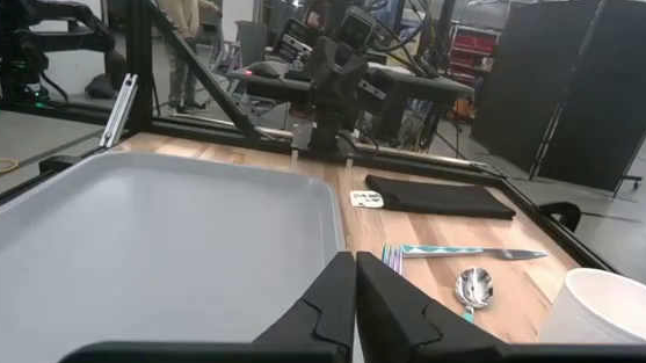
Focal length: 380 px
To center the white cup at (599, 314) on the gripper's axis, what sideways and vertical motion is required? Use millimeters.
To center the white cup at (599, 314) on the tool axis, the gripper moves 183mm right and 108mm down.
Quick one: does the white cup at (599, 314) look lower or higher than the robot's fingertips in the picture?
The white cup at (599, 314) is lower in the picture.
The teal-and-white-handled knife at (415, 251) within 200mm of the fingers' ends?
No
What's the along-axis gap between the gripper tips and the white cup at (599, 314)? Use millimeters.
Ignoring sideways offset, the white cup at (599, 314) is ahead of the fingertips along the tool axis by 116mm.
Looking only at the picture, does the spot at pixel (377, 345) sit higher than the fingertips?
No.
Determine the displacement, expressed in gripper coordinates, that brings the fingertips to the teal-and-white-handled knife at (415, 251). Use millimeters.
In the end effector's own frame, reaching the teal-and-white-handled knife at (415, 251) takes a move of 111mm right, 168mm down and 320mm forward.
